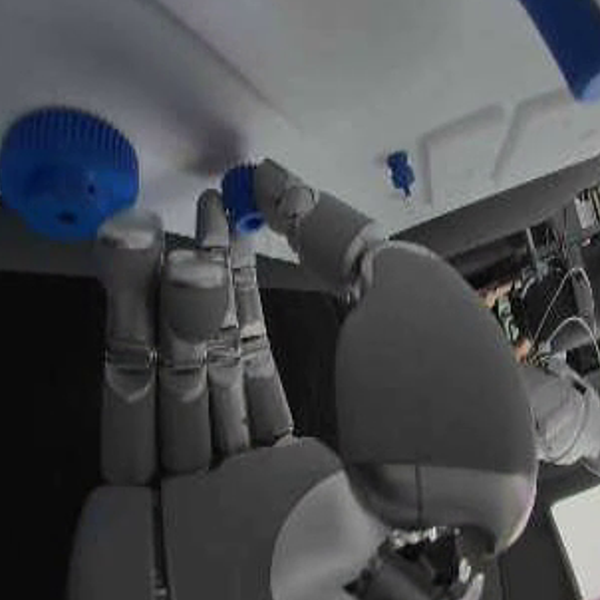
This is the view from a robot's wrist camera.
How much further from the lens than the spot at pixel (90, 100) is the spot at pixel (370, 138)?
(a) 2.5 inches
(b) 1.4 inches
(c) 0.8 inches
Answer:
(a)
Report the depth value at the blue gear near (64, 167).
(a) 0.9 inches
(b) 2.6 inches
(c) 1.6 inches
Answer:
(b)
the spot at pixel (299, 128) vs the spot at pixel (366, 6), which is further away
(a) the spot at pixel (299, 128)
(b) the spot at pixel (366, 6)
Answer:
(a)
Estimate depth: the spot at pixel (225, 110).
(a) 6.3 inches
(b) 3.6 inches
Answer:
(b)
